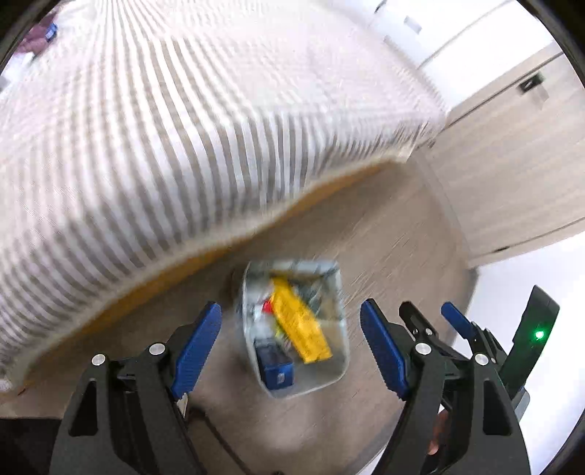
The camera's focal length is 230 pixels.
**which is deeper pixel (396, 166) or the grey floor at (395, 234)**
Pixel (396, 166)

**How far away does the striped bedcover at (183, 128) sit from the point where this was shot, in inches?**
5.1 in

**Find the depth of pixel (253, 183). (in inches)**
6.7 in

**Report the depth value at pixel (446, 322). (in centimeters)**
89.6 cm

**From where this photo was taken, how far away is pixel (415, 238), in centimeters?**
93.3 cm

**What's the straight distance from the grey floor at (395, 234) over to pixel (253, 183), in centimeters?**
84.9 cm

